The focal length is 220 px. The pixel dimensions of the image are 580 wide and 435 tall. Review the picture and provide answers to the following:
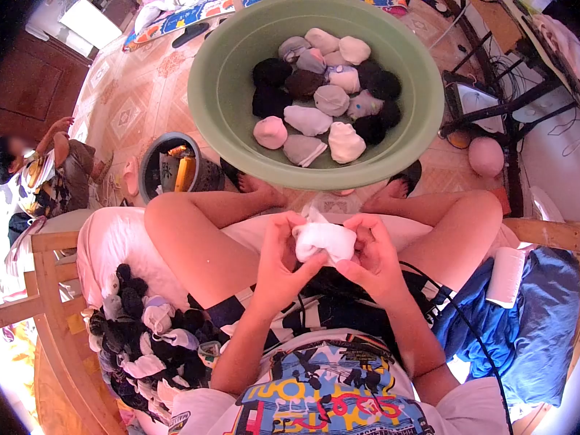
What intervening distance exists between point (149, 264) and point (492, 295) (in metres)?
1.01

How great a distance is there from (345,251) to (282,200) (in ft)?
1.93

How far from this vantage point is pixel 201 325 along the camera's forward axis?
1.650 feet

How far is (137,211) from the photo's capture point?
60.2 centimetres

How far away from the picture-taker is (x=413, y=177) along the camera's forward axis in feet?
2.67

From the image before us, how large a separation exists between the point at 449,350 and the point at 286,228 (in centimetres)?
51.5

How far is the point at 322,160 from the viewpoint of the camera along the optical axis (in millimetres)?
465

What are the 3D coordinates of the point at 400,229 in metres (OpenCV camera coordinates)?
(0.258, 0.028, 0.478)

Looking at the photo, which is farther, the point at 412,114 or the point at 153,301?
the point at 153,301

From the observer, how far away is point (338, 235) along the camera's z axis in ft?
0.87

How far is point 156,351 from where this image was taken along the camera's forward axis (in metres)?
0.43

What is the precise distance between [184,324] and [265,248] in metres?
0.42

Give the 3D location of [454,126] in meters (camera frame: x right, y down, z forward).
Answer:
(0.782, -0.449, 0.790)

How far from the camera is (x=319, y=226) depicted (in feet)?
0.88

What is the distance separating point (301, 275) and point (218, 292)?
0.758ft

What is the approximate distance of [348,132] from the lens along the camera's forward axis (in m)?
0.41

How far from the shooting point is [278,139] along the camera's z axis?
0.44m

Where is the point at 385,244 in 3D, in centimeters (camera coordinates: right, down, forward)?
(11.5, 3.3, 25.0)

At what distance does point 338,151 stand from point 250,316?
13.37 inches
